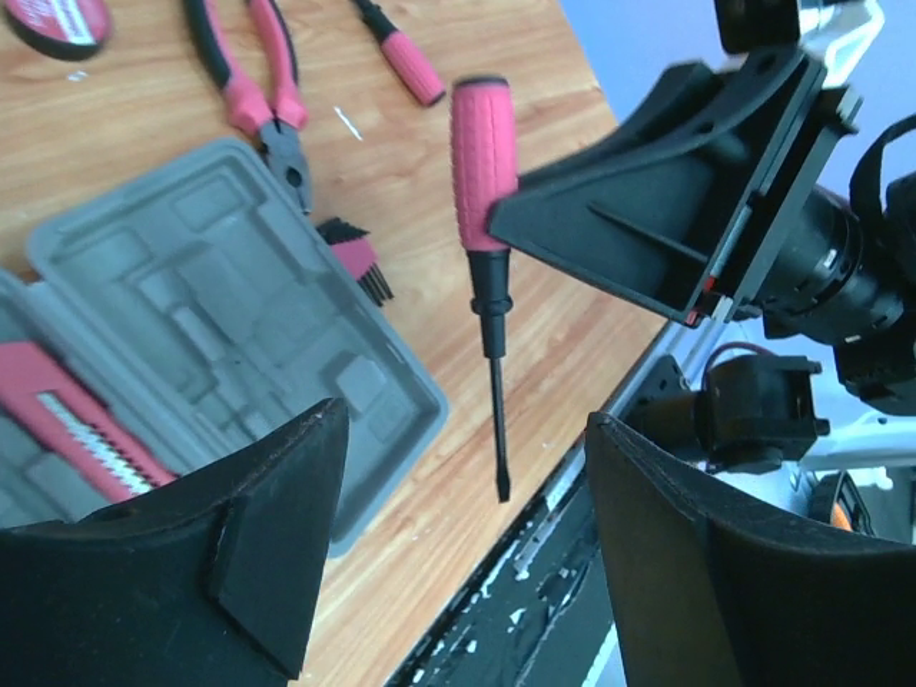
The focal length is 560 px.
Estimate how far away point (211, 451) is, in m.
0.26
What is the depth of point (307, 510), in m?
0.11
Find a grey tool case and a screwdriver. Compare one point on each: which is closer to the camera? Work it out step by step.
Grey tool case: at (195, 301), depth ~ 26.8 cm
Screwdriver: at (484, 168), depth ~ 18.1 cm
Comparison: 18.1 < 26.8
Closer to the camera: screwdriver
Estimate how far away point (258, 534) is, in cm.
8.8
